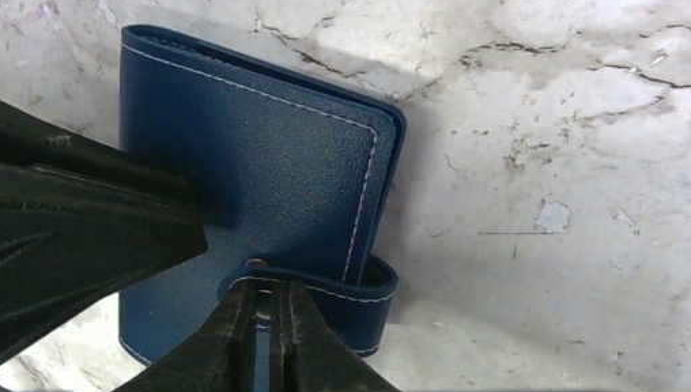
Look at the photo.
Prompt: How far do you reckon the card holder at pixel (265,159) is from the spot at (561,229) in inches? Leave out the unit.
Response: 2.7

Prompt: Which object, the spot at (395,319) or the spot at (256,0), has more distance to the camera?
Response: spot at (395,319)

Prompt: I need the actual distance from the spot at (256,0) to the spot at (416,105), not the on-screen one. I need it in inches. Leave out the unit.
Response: 1.8

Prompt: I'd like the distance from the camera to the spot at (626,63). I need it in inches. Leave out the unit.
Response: 4.5

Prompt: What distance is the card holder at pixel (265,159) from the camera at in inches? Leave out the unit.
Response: 5.6

